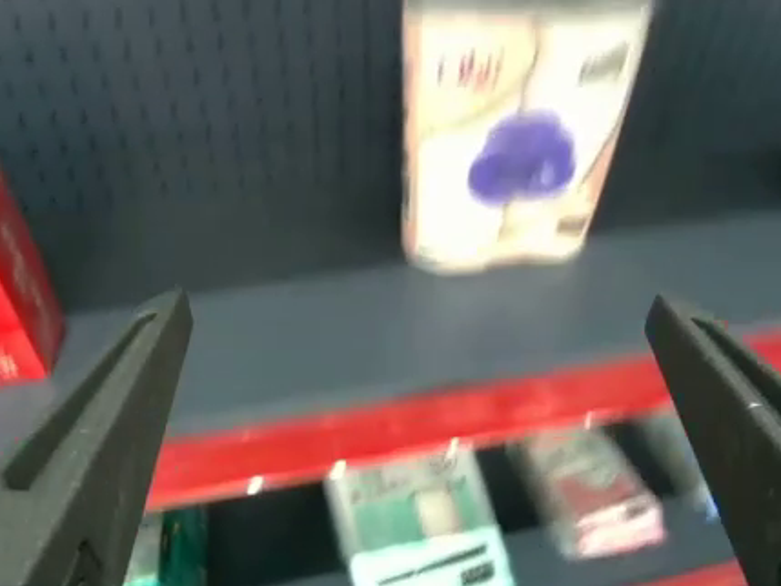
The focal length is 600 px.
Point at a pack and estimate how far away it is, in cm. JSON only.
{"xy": [519, 135], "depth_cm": 40.6}
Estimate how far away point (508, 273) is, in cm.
47.5
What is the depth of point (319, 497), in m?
0.775
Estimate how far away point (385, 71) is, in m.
0.551
